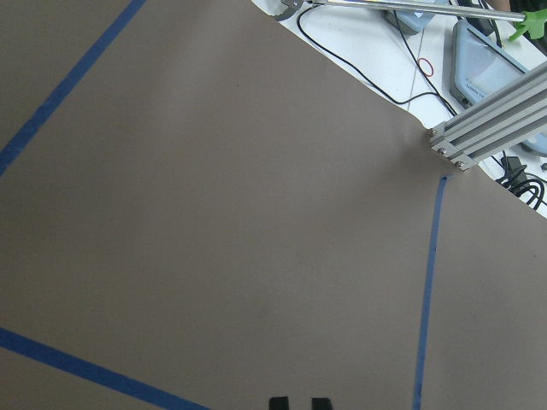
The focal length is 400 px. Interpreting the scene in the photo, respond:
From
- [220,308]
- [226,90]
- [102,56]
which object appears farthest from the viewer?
[226,90]

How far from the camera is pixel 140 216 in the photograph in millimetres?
312

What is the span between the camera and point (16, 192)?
0.277 m

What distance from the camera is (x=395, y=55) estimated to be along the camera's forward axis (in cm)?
74.2

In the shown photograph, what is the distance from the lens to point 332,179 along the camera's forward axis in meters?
0.419

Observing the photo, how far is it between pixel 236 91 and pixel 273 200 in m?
0.117

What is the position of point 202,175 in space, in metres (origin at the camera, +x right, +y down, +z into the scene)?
(-0.063, -0.028, 0.349)

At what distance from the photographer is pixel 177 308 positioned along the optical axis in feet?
0.987

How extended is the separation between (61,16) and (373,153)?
13.26 inches

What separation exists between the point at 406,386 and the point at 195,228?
0.245 meters

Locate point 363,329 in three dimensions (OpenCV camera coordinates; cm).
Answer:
(8.4, 11.4, 37.1)

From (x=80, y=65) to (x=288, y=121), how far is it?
19.9 centimetres

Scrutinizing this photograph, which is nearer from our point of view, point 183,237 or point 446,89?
point 183,237

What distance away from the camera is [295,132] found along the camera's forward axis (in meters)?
0.417

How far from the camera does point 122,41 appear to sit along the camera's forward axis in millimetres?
357

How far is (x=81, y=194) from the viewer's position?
0.974ft

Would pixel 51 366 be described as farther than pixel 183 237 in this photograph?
No

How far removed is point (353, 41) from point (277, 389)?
0.595 meters

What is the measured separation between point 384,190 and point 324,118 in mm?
106

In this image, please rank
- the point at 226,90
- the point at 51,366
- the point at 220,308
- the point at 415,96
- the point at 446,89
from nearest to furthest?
the point at 51,366 < the point at 220,308 < the point at 226,90 < the point at 415,96 < the point at 446,89

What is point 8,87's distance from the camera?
11.72 inches

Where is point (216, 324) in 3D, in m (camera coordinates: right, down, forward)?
(-0.045, 0.091, 0.310)
